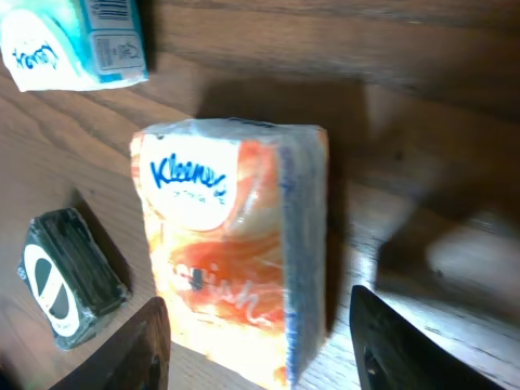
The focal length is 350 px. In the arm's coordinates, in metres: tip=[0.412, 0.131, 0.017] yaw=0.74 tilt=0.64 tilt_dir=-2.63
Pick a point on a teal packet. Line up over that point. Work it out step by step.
Teal packet: at (69, 39)
Where the gripper would land: (249, 322)
Gap right in the picture ≈ -0.066 m
Gap up in the picture ≈ 0.075 m
Picture right, in the arm's axes = (cos(yaw), sin(yaw)) = (cos(0.74), sin(0.74)) = (0.738, 0.674)
Picture up, in the arm's axes = (-sin(yaw), cos(yaw)) = (-0.674, 0.738)
Move = gap right × picture right + gap up × picture up = -0.066 × (0.738, 0.674) + 0.075 × (-0.674, 0.738) = (-0.099, 0.011) m
New position = tip + move = (0.412, 0.131) + (-0.099, 0.011) = (0.313, 0.142) m
Length of the move = √((-0.099)² + 0.011²) = 0.100 m
Lined up already (within 0.02 m)? 0.100 ≥ 0.02, so no
